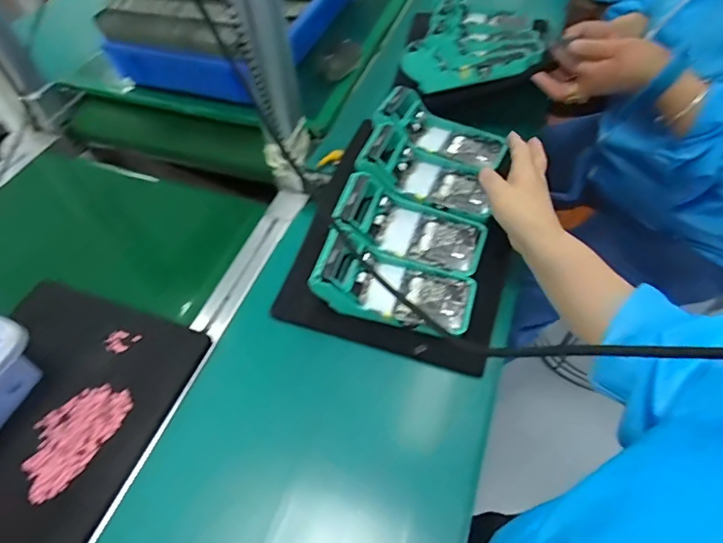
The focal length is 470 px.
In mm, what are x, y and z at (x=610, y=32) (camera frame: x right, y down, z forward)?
(348, -334, 660)

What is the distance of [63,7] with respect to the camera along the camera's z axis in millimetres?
783

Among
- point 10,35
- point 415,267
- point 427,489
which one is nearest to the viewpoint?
point 427,489

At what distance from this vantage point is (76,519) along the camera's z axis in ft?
1.390

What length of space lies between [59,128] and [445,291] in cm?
67.8

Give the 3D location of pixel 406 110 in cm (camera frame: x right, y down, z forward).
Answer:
(6.4, -22.7, 66.4)

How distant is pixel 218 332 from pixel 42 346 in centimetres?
18.6

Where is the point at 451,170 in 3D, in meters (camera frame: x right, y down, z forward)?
(0.116, -0.130, 0.609)

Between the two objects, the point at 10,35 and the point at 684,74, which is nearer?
the point at 684,74

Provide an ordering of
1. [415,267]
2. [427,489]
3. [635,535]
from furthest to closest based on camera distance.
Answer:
[415,267] → [427,489] → [635,535]

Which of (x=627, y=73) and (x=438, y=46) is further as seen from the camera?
(x=438, y=46)

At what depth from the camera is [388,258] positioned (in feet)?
1.794

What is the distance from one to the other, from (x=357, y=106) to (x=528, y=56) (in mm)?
276

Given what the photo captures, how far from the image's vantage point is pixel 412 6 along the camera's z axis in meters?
0.834

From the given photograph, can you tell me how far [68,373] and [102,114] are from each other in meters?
0.467

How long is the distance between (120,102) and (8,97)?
150 millimetres

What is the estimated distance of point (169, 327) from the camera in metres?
0.534

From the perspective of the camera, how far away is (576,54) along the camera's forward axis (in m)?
0.534

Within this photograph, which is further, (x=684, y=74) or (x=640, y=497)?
(x=684, y=74)

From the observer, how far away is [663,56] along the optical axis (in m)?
0.499

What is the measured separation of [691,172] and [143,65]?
0.763m

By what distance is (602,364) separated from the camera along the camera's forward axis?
0.439m

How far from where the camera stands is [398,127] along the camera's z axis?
0.593 meters
